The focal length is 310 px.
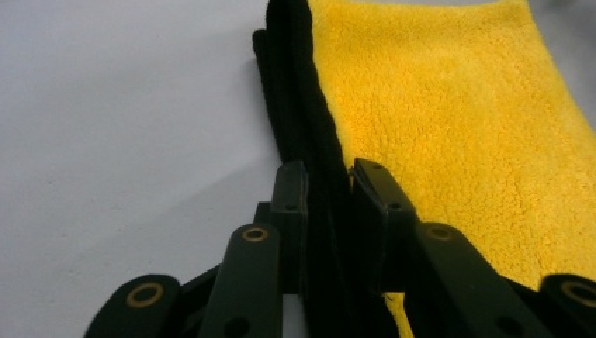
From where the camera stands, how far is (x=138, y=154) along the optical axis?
0.356 feet

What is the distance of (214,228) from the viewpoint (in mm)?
104

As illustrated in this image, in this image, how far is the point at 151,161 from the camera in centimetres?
10.8

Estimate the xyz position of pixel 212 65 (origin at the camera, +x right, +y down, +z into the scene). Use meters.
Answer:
(-0.037, -0.045, 0.132)

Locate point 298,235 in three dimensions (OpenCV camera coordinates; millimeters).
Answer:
(0, 16, 71)

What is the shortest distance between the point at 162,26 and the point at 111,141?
6.0cm

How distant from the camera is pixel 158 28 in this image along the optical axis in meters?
0.133

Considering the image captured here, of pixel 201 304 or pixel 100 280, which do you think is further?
pixel 100 280

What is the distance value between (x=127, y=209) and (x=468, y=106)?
0.147 meters

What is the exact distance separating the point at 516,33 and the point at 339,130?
130 mm

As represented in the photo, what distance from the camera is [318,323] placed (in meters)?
0.081

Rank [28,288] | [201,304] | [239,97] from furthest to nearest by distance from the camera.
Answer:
[239,97]
[28,288]
[201,304]

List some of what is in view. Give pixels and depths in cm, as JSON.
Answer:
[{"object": "cloth", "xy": [456, 127], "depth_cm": 13.4}]

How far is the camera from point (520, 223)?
12.4 cm

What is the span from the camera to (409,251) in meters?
0.068

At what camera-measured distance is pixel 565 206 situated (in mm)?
130

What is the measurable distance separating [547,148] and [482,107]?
3.5 cm

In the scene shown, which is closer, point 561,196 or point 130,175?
point 130,175
